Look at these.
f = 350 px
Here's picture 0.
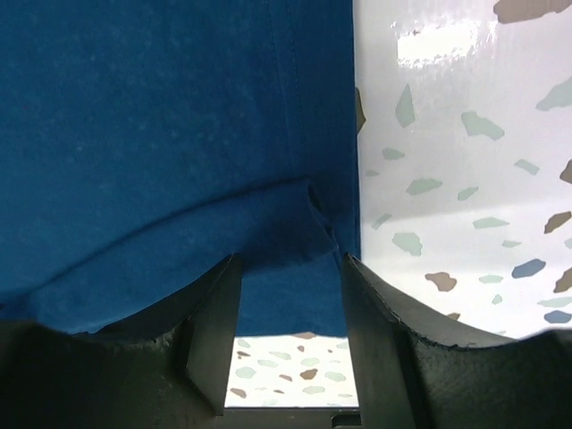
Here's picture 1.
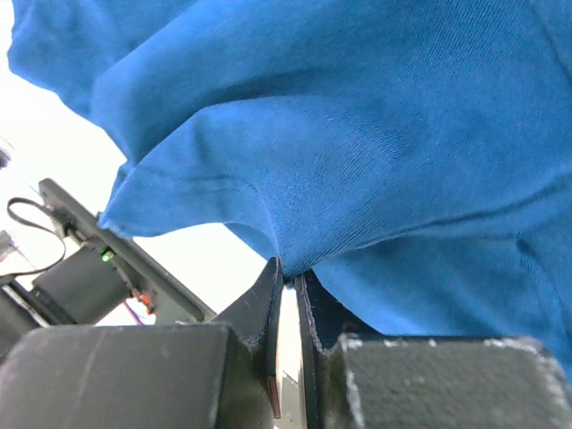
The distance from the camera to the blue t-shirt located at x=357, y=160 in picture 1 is 106 mm.
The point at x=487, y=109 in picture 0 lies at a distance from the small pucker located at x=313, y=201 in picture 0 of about 71 mm.
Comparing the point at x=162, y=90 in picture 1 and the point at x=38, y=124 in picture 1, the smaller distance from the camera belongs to the point at x=162, y=90 in picture 1.
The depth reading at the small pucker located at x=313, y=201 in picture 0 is 145 mm.
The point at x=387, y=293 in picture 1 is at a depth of 143 mm.
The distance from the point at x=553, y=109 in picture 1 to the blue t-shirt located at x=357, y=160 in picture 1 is 51 mm.
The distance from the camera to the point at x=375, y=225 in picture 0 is 163 mm.
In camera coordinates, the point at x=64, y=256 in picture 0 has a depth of 193 mm.
